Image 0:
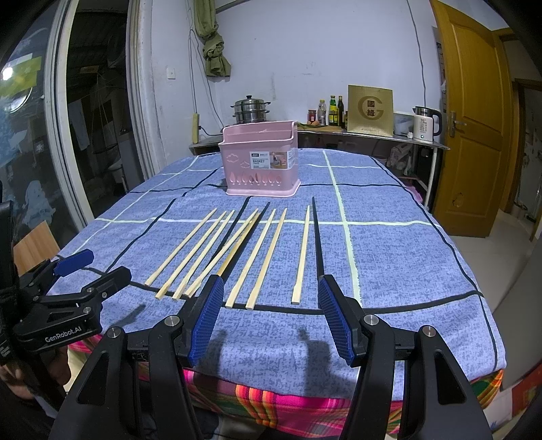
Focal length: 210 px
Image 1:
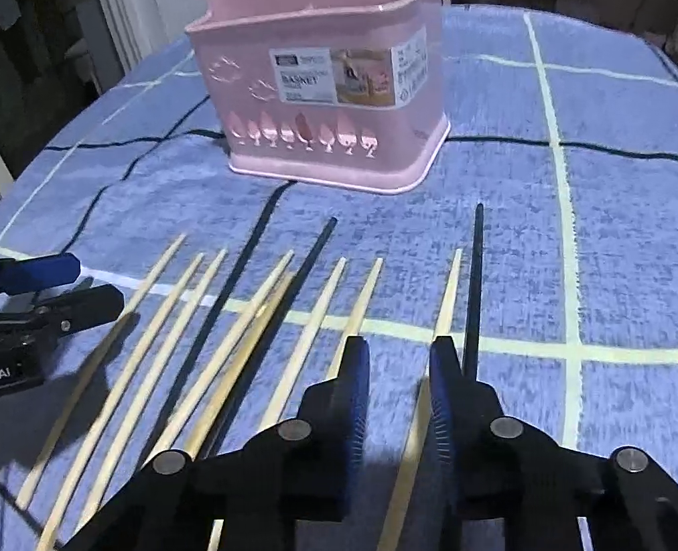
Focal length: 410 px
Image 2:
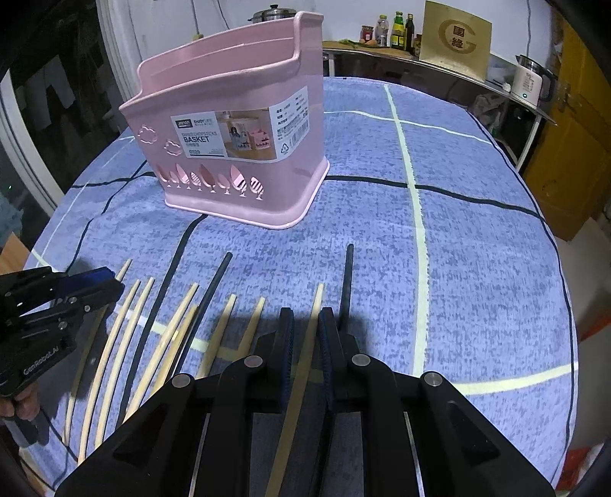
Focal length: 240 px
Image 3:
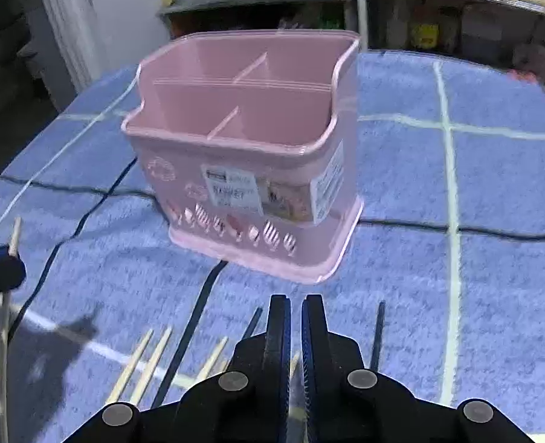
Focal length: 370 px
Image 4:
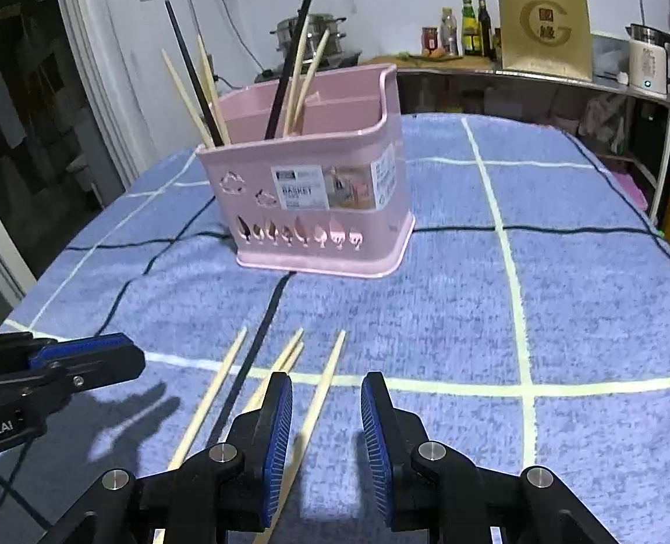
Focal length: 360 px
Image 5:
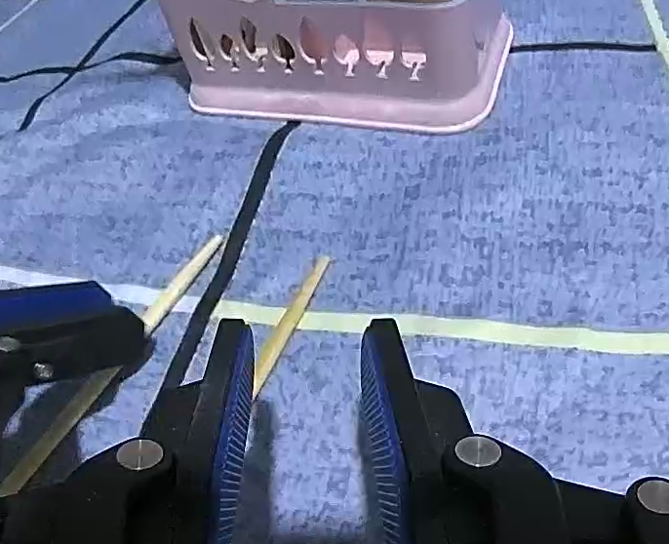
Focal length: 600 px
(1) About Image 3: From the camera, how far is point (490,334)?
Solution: I'd estimate 19.8 cm.
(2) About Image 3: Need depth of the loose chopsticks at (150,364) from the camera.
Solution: About 22.7 cm from the camera.
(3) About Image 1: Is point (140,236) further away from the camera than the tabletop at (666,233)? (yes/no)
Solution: Yes
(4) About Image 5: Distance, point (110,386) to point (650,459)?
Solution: That's roughly 16.2 cm.
